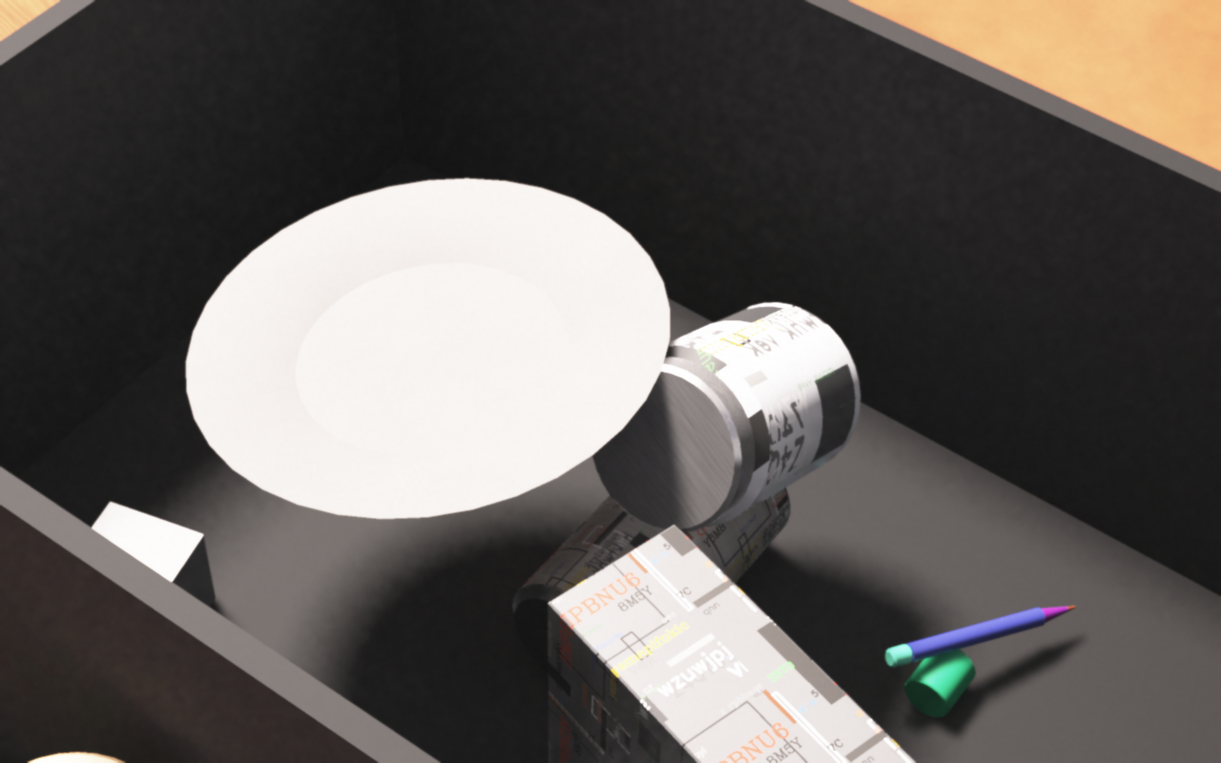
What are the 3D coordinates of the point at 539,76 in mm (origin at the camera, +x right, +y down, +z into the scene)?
(-34, -147, 1057)

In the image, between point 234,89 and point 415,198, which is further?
point 234,89

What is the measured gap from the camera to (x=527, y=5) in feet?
3.378

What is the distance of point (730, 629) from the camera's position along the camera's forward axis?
0.782 m

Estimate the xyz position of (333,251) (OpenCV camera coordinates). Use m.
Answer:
(-0.115, -0.054, 0.913)

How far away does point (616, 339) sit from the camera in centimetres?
86.0

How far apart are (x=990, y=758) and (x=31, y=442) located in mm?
456

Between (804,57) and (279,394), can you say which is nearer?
(279,394)

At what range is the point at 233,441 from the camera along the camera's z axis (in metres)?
0.836

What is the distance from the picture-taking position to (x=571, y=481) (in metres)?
1.022

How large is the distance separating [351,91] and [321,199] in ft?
0.198

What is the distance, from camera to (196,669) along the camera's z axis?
2.339 feet

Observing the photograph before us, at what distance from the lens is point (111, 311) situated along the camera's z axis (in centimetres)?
101.8

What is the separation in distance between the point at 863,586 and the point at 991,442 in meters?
0.095

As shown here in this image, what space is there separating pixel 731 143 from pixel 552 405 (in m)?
0.211

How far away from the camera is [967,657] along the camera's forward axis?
0.936 meters

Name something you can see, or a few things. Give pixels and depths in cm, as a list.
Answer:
- jar [734, 419]: 83.3 cm
- pen [972, 635]: 93.4 cm

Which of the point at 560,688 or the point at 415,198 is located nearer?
the point at 560,688
